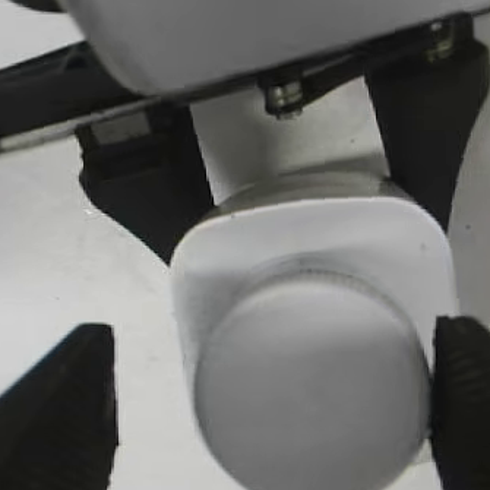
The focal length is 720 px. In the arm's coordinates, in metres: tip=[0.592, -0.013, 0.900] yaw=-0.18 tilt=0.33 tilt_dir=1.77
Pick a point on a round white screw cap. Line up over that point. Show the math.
Round white screw cap: at (310, 391)
Going straight down, the gripper lands at: (274, 375)
Gap right in the picture ≈ 0.005 m
Gap up in the picture ≈ -0.002 m
Picture right, in the arm's axes = (cos(yaw), sin(yaw)) = (cos(-0.18), sin(-0.18)) = (0.984, -0.179)
Picture up, in the arm's axes = (-sin(yaw), cos(yaw)) = (0.179, 0.984)
Move = gap right × picture right + gap up × picture up = 0.005 × (0.984, -0.179) + (-0.002) × (0.179, 0.984) = (0.005, -0.003) m
New position = tip + move = (0.592, -0.013) + (0.005, -0.003) = (0.597, -0.016) m
Length of the move = √(0.005² + (-0.003)²) = 0.006 m
Lined up before the move (within 0.02 m)? 0.006 < 0.02, so yes
